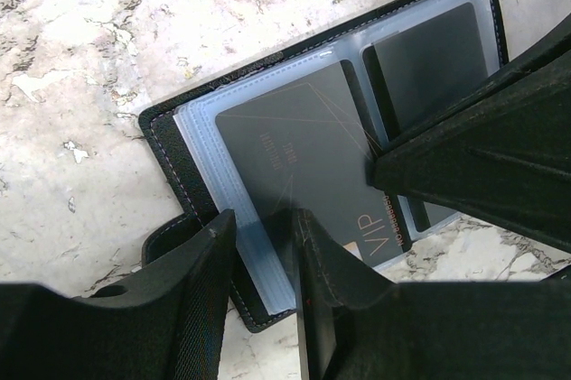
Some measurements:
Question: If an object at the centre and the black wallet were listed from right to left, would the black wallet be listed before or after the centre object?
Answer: After.

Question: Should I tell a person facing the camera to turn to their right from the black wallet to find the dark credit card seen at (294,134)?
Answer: No.

